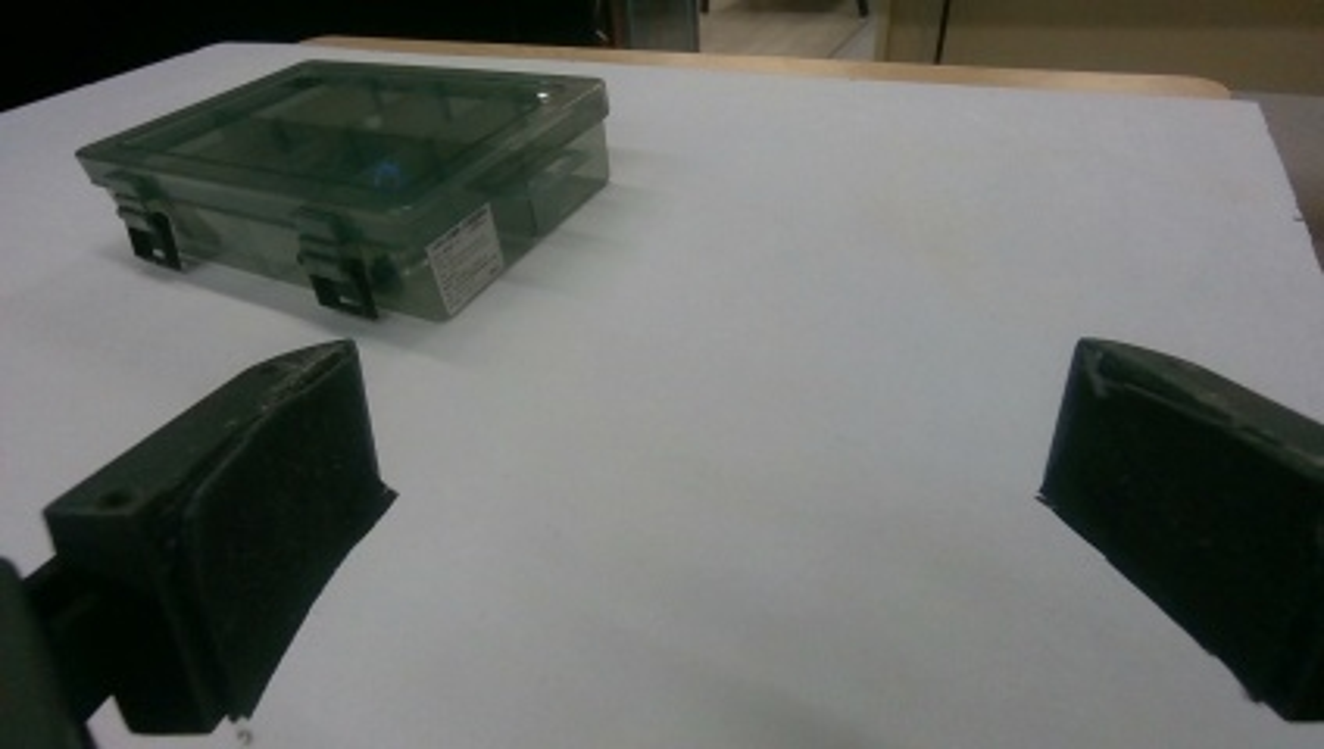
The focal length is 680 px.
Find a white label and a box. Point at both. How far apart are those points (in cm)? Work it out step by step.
White label: at (466, 257), depth: about 25.2 cm
Box: at (366, 179), depth: about 25.5 cm
Gap across the image: about 4.9 cm
Depth gap = 25.5 - 25.2 = 0.3 cm
Straight-line distance = sqrt(gap across the image^2 + depth gap^2) = sqrt(4.9^2 + 0.3^2) = 4.9 cm
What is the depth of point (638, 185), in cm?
32.8
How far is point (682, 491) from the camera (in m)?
0.181
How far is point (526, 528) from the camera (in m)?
0.176
